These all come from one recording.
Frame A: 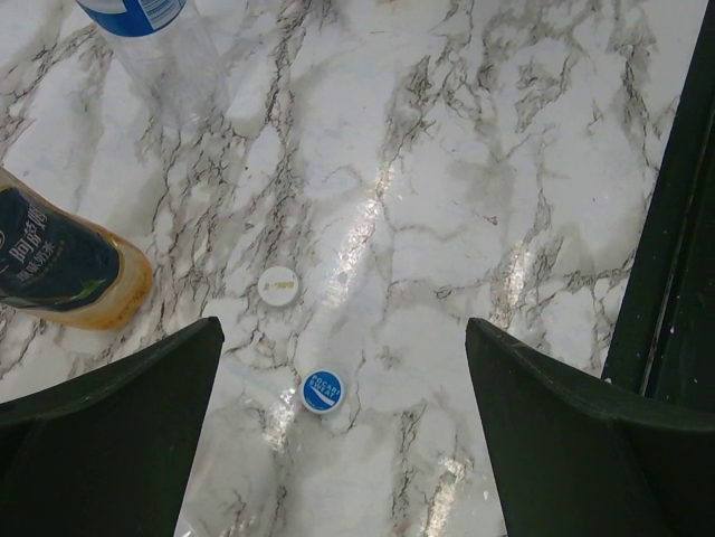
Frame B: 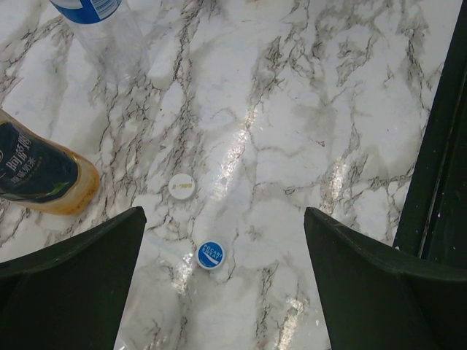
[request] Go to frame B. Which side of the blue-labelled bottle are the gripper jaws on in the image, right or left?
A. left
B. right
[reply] B. right
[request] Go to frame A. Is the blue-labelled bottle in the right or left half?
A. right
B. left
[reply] B. left
